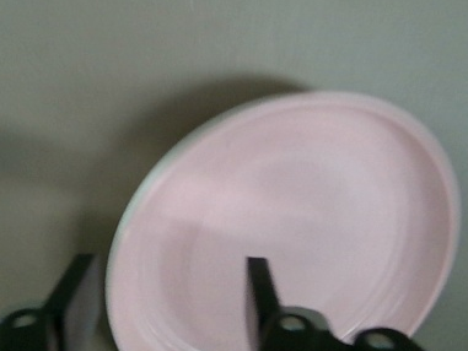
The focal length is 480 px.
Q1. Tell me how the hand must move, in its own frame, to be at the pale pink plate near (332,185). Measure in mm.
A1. To bring the fingertips to the pale pink plate near (332,185), the gripper must move 82 millimeters to the right, 17 millimeters up and 96 millimeters forward.

